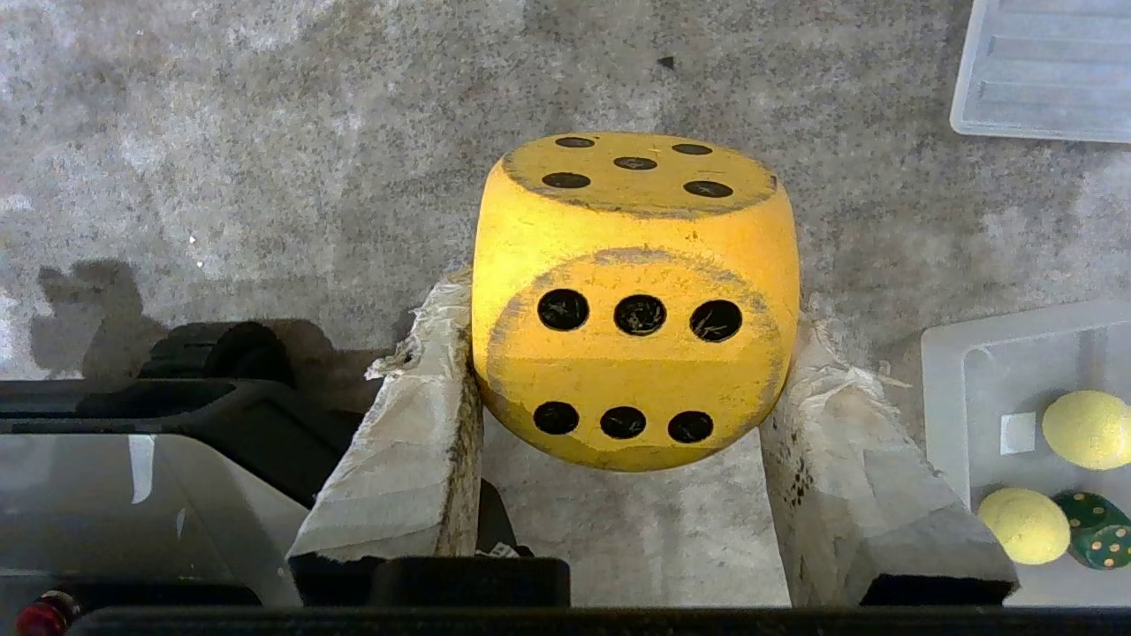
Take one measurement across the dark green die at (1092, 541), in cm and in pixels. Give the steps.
Real size ~ 6.5 cm
Opposite edges: (1092, 493), (1092, 568)
Apparent size = 568 - 493 = 75 px
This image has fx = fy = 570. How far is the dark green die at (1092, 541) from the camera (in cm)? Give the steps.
Distance = focal length * real size / apparent size = 570 * 6.5 / 75 = 49.4 cm
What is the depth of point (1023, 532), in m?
0.49
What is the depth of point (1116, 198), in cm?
46.7
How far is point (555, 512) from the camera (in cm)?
57.8
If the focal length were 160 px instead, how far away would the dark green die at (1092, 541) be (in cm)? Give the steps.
Distance = focal length * real size / apparent size = 160 * 6.5 / 75 = 13.9 cm
